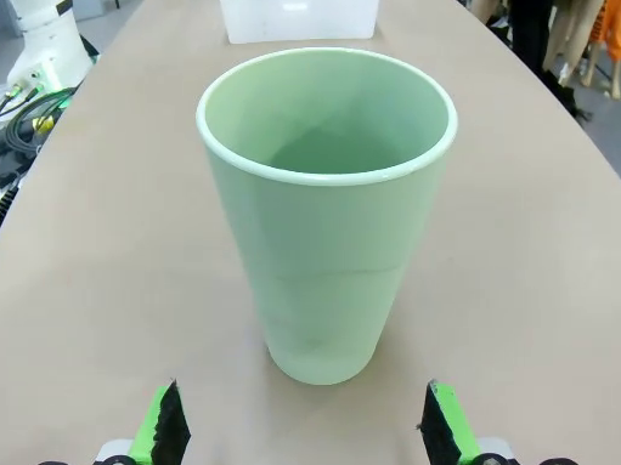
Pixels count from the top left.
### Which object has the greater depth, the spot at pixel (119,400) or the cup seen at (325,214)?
the spot at pixel (119,400)

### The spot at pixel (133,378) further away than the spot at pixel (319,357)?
yes

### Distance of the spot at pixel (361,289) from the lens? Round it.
0.16 m

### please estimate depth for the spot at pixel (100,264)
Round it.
0.30 m

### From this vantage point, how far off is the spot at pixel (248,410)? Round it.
0.23 m

